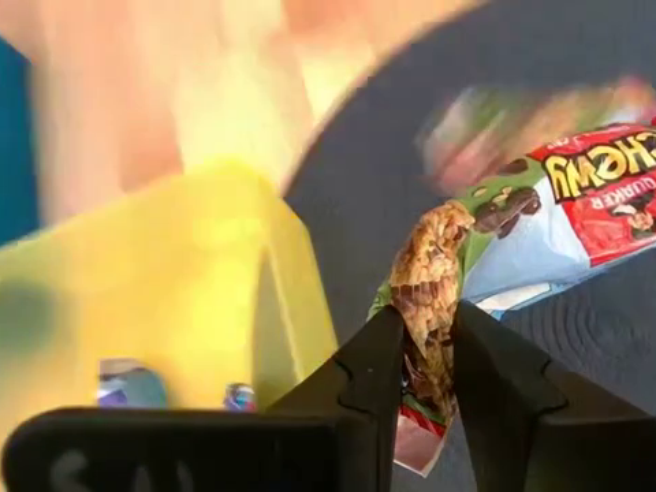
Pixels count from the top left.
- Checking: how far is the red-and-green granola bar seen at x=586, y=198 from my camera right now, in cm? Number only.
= 10.0
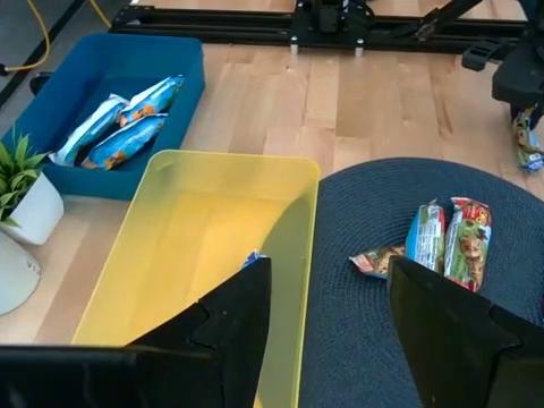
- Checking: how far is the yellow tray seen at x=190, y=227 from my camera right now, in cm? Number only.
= 43.2
